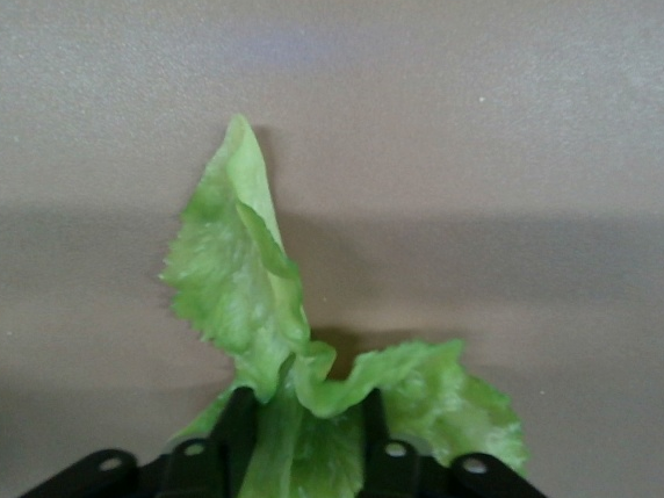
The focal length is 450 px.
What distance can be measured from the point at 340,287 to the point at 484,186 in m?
0.058

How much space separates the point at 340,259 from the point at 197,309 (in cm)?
4.9

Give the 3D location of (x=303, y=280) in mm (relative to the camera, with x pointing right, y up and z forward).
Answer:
(-10, -11, 153)

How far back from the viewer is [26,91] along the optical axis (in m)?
0.141

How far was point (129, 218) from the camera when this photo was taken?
0.149 m

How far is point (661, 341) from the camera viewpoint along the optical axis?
0.158 meters

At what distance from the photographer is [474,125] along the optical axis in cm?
14.3

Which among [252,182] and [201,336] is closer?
[252,182]

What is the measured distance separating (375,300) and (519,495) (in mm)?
73

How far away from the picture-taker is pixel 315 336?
154 millimetres

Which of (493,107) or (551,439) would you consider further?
(551,439)

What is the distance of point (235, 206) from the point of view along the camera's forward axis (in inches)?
5.27

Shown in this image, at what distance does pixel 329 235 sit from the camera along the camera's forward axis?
15.0cm

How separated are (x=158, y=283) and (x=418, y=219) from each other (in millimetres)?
90

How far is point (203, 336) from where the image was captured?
155mm

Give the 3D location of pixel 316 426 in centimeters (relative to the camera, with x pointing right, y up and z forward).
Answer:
(-0.5, -5.7, 14.3)

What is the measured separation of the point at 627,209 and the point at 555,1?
0.071 meters

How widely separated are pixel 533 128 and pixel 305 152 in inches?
2.91

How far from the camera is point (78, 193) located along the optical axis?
147 mm

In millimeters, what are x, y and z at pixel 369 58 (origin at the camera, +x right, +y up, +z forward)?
(12, 59, 140)
